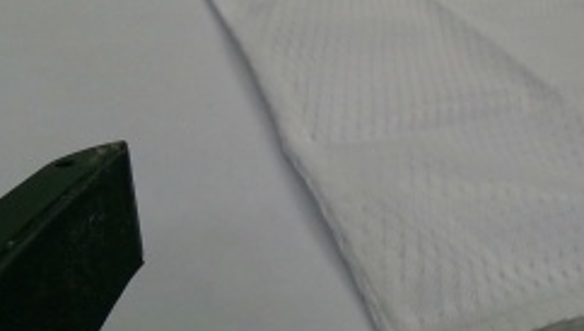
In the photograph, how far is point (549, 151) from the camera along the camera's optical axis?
0.819 feet

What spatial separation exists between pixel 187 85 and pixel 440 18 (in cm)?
18.2

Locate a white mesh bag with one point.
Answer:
(459,141)

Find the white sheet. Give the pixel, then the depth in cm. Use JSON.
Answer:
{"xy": [49, 68], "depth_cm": 25.1}

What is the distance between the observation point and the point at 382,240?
0.20m

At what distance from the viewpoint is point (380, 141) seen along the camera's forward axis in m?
0.24

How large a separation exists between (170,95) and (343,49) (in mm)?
104

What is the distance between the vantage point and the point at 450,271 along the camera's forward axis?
0.19m

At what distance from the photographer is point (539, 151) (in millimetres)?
249

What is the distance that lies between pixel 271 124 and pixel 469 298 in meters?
0.12

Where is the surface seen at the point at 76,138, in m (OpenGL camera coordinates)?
(-0.086, 0.011, -0.220)

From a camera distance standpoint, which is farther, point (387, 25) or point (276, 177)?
point (387, 25)

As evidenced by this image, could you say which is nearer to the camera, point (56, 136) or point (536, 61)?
point (56, 136)

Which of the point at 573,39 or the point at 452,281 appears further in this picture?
the point at 573,39

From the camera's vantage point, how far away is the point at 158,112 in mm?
239

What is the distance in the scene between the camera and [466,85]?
284mm

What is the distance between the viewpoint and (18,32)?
10.59 inches

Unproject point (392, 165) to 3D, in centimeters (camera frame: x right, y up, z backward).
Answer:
(4.5, 0.0, -23.1)

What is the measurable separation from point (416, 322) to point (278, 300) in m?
0.05
